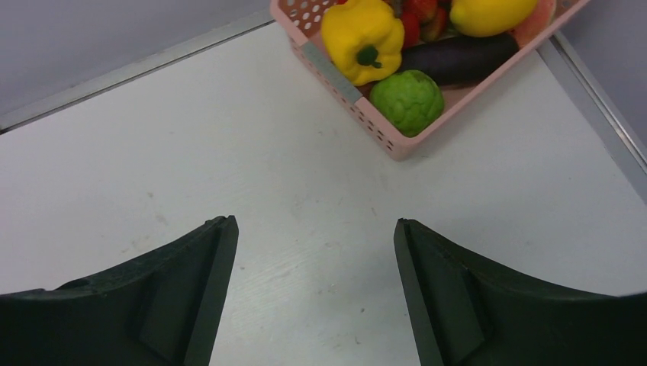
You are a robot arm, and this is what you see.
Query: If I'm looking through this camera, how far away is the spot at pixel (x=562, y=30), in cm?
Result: 42.4
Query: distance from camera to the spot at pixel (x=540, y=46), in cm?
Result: 40.0
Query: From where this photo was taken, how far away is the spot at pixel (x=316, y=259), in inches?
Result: 13.7
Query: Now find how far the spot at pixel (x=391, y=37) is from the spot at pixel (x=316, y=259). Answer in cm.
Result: 22.6
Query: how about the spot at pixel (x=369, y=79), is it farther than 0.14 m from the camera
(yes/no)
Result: Yes.
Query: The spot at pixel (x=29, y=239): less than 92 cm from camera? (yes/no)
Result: Yes.
